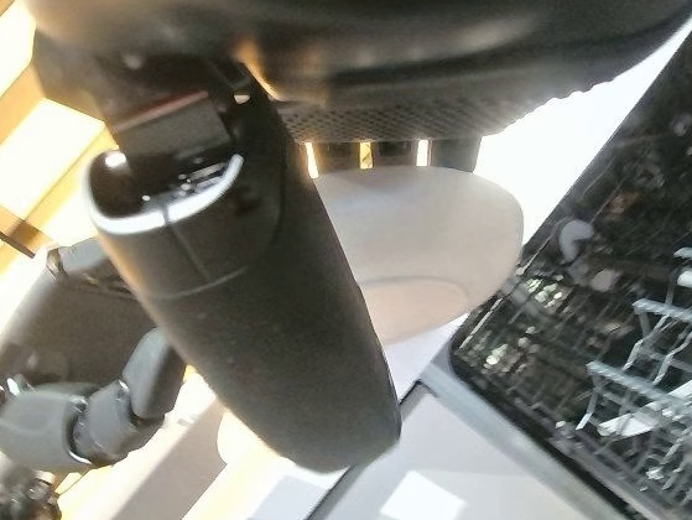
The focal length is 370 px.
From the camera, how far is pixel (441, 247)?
Maybe 4.9 in.
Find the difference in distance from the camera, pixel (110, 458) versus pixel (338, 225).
That's about 1.4 in.
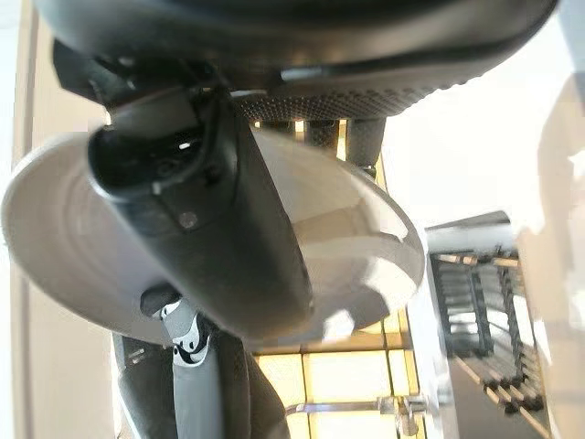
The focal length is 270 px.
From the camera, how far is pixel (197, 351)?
Maybe 5.2 in.
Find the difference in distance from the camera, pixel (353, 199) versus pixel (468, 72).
That's about 2.1 in.
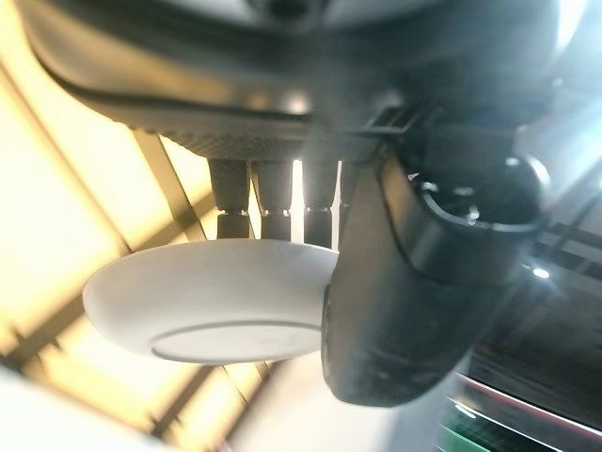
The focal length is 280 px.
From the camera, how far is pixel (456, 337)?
Maybe 2.6 in.
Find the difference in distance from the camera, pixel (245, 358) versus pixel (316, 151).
That's about 5.2 in.
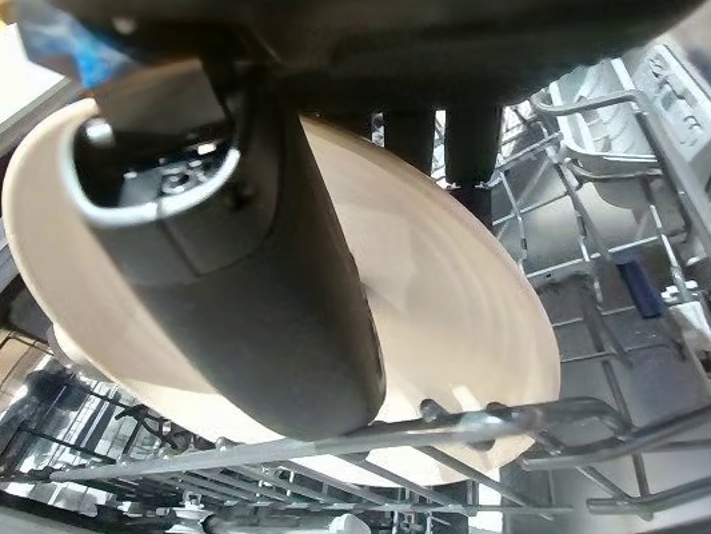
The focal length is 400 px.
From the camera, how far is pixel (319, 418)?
Maybe 3.5 in.
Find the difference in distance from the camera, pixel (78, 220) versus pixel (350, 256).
That's about 2.1 in.
